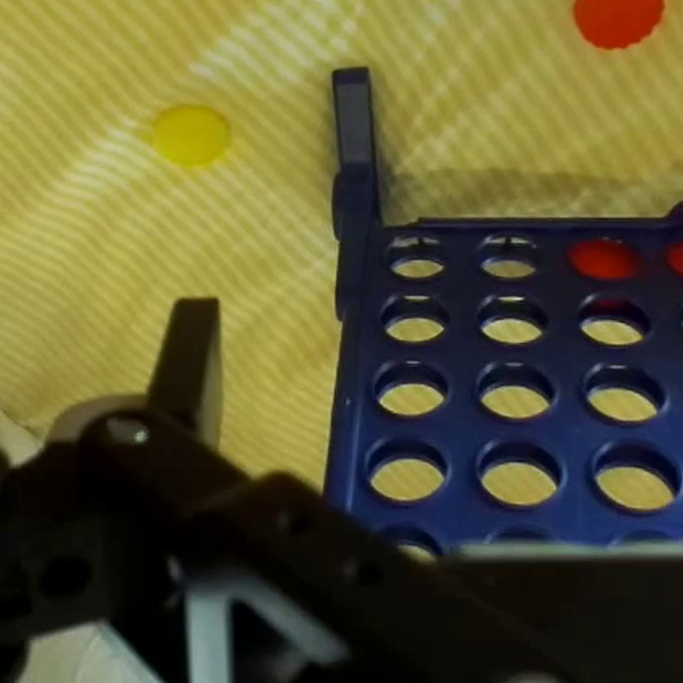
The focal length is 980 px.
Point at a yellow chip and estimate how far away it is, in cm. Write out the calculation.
Pixel: (190, 137)
Endpoints: (157, 113), (224, 155)
Size in the image = √((224 - 157)² + (155 - 113)²) = 79 px
Real size ≈ 3.3 cm
Distance from the camera = focal length × real size / size in the image = 980 × 3.3 / 79 = 40.9 cm
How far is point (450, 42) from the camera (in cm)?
37.2
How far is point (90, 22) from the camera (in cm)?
38.0
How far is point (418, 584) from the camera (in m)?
0.085
